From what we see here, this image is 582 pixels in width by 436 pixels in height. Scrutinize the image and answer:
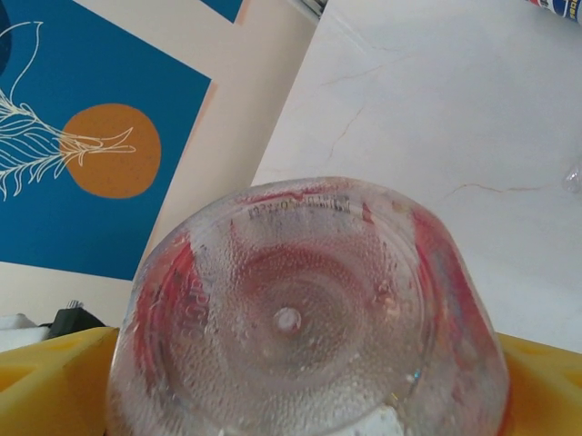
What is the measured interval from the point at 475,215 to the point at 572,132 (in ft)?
0.358

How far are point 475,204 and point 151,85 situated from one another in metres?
0.530

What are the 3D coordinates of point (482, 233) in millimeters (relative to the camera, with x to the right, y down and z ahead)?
(193, 16, 354)

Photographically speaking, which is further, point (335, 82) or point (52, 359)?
point (335, 82)

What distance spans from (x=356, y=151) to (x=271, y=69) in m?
0.317

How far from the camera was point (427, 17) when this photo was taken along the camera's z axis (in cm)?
47.9

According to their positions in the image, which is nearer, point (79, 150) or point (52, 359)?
point (52, 359)

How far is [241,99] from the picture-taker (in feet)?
2.297

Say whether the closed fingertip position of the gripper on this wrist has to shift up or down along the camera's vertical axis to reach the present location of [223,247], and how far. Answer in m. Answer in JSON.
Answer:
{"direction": "up", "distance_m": 0.027}

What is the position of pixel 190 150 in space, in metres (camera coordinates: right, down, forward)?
(-0.186, -0.128, 0.674)

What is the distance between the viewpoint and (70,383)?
0.235 feet

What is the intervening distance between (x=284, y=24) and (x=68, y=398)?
75.9 cm

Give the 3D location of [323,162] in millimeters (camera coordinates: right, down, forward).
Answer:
(53, -88, 560)

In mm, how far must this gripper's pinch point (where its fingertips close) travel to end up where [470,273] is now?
315

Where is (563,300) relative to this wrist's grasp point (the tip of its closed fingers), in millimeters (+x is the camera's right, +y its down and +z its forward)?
(226, 35, 199)

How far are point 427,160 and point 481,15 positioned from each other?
7.16 inches

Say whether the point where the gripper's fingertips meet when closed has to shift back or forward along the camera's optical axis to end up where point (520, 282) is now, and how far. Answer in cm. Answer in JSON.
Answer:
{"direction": "forward", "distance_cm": 22.5}

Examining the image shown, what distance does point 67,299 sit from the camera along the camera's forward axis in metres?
0.630

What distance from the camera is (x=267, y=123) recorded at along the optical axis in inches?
29.39

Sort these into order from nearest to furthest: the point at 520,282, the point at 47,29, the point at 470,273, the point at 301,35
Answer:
the point at 520,282, the point at 470,273, the point at 47,29, the point at 301,35

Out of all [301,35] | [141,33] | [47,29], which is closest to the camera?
[47,29]

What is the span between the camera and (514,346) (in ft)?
0.265

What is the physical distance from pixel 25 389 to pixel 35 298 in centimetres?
66.9

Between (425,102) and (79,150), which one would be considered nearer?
(425,102)

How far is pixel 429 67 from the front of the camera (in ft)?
1.492

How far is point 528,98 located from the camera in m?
0.355

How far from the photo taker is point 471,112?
0.397 m
